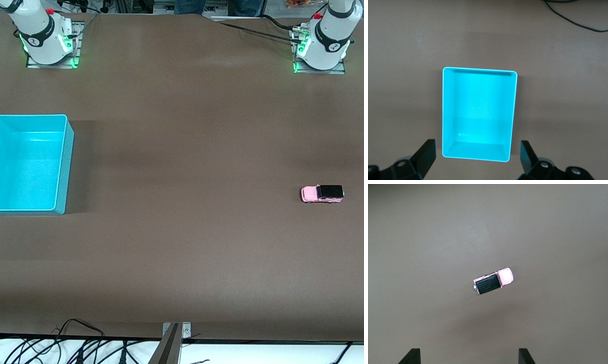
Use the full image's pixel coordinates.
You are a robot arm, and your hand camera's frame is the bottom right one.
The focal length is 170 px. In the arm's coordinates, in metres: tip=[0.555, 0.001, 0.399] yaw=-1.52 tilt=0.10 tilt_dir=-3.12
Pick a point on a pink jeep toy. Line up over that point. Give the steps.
Pink jeep toy: pixel (493, 282)
Spot straight below the gripper: (477, 286)
Gap right in the image ≈ 0.050 m
Gap up in the image ≈ 0.009 m
Image right, in the arm's axes = (cos(yaw), sin(yaw)) = (cos(-1.52), sin(-1.52)) = (0.051, -0.999)
Image up, in the arm's axes = (-sin(yaw), cos(yaw)) = (0.999, 0.051)
Move = gap right · image right + gap up · image up = 0.050 · (0.051, -0.999) + 0.009 · (0.999, 0.051) = (0.012, -0.049) m
Target = tip + move = (0.555, 0.001) + (0.012, -0.049) = (0.567, -0.048) m
Distance to move = √(0.012² + (-0.049)²) = 0.050 m
Lined up to begin with (within 0.02 m)? 0.050 ≥ 0.02, so no
